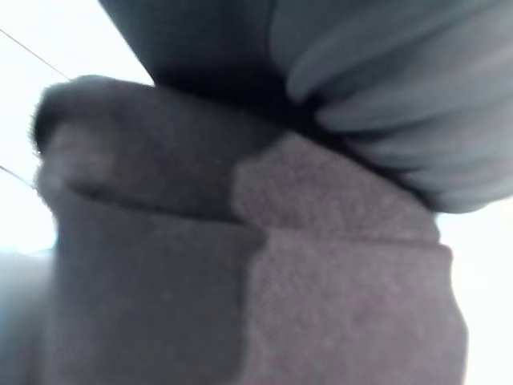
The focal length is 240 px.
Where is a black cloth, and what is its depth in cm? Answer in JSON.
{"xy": [230, 253], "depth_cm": 5.5}
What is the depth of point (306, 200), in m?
0.060
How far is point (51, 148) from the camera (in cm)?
5.9
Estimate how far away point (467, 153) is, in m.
0.061
